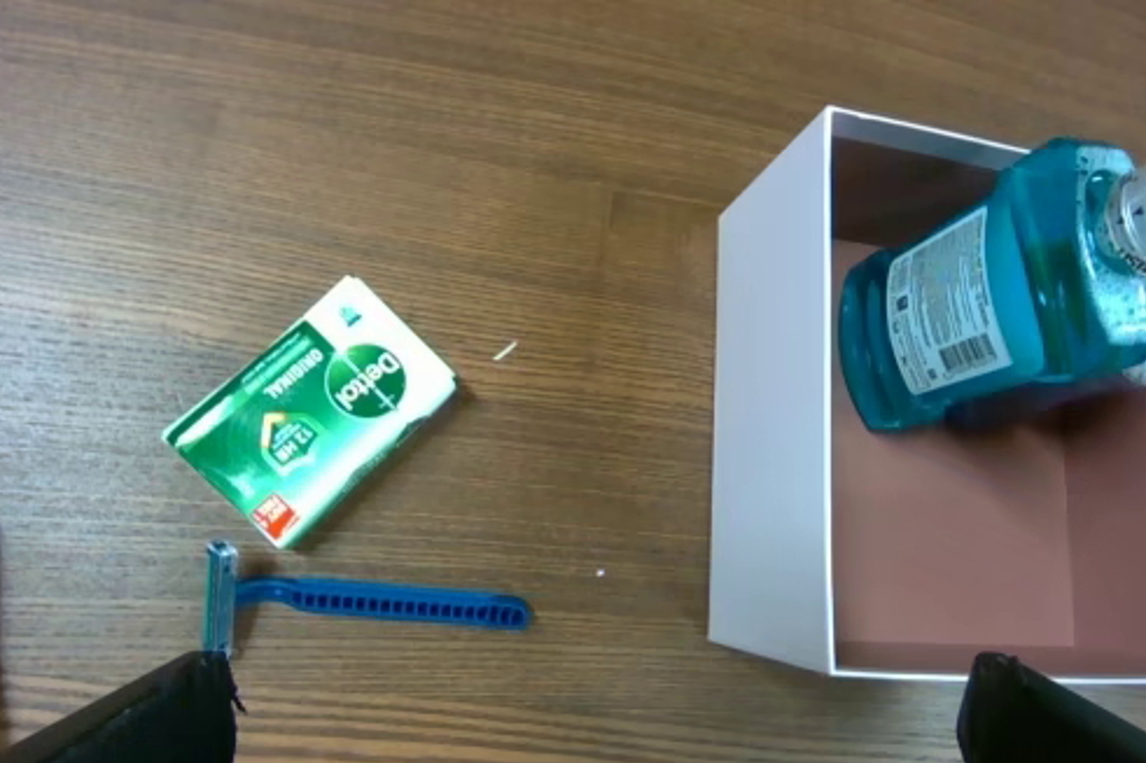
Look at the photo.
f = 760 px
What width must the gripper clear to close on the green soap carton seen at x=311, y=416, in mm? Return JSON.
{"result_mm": 55}

